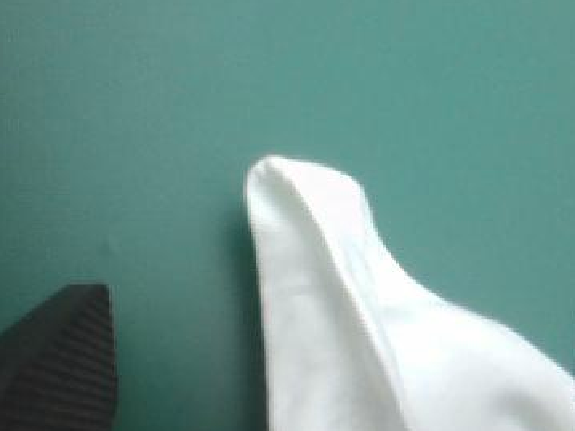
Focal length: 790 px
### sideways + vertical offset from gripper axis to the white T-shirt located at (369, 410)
right 0.3 centimetres / down 3.5 centimetres

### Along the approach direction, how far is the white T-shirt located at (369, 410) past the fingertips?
around 2.5 centimetres

